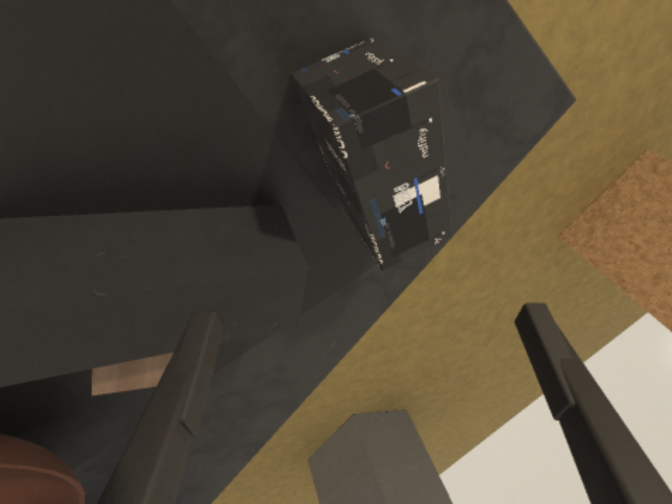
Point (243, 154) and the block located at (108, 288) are 0.082 m apart.
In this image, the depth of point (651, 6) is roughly 1.027 m.
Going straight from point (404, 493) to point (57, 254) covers 2.428 m.
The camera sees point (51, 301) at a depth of 0.139 m.
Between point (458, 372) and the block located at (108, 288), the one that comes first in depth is the block located at (108, 288).
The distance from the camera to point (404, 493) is 2.115 m.
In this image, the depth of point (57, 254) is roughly 0.155 m.
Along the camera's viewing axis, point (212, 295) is 0.164 m out.
